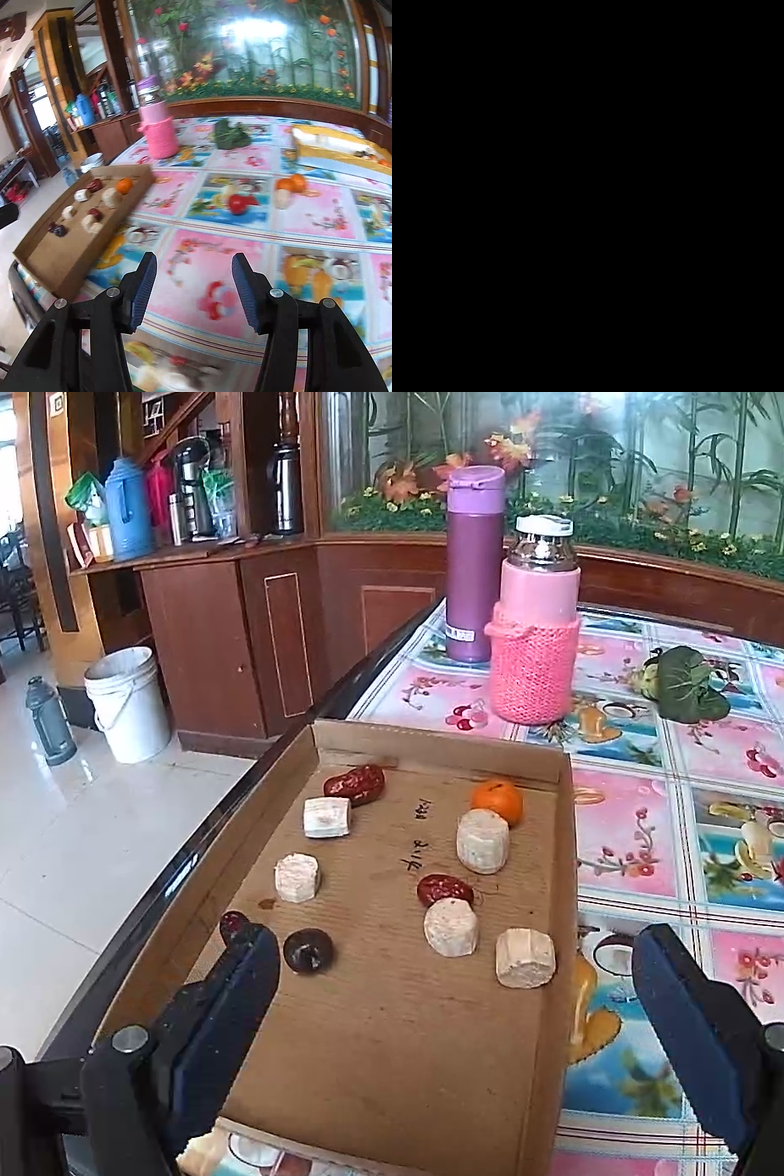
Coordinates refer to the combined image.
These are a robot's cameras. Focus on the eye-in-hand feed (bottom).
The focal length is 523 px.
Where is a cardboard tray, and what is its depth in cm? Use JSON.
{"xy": [376, 1064], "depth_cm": 22.3}
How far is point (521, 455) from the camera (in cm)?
118.6
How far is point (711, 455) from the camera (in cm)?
109.9
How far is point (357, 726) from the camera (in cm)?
40.2
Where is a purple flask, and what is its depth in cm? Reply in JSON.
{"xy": [473, 564], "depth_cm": 53.1}
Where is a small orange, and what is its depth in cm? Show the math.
Location: (496, 802)
Endpoints: (476, 787), (524, 811)
Size in the image = √((524 − 476)² + (811 − 787)²) = 54 px
Physical size ≈ 3.6 cm
Depth = focal length × physical size / size in the image = 523 × 3.6 / 54 = 34.9 cm
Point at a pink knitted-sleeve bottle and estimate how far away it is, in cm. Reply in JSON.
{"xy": [536, 623], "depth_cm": 41.8}
